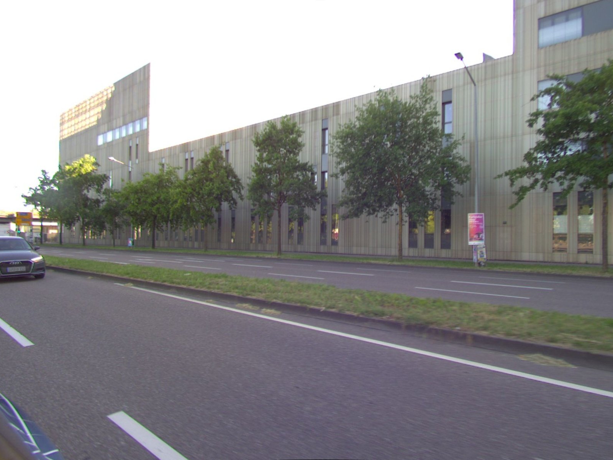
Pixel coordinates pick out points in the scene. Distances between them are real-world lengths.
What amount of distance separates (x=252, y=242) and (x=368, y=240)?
14.9m

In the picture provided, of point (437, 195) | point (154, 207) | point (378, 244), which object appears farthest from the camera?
point (154, 207)

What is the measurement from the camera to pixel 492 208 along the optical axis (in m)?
25.4

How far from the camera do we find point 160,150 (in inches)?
2188

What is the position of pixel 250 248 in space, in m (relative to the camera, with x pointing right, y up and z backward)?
(-6.09, -1.99, -42.07)

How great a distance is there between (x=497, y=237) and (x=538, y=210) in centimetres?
296

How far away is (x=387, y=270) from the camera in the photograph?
1791 centimetres

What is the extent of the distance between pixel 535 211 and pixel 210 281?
21965mm

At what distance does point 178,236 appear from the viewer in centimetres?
5189

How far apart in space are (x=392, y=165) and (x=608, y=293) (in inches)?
489

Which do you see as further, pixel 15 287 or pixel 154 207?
pixel 154 207

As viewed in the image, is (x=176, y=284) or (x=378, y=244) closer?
(x=176, y=284)

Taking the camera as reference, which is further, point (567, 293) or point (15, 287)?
point (15, 287)

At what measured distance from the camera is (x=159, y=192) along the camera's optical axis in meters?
40.7

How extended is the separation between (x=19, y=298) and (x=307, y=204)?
2168 centimetres

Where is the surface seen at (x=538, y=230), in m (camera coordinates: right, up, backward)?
(14.66, -0.05, -23.52)

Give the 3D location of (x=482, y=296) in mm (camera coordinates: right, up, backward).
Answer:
(4075, -1502, -8699)

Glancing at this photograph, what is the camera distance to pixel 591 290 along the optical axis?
10.3 m

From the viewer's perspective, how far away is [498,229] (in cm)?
2511

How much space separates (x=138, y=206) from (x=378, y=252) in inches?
983

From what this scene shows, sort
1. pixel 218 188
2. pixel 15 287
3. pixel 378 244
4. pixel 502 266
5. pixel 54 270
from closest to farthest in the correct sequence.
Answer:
pixel 15 287 < pixel 54 270 < pixel 502 266 < pixel 378 244 < pixel 218 188

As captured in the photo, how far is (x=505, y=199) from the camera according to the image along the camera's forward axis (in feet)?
81.5

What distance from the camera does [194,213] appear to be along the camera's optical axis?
35672mm
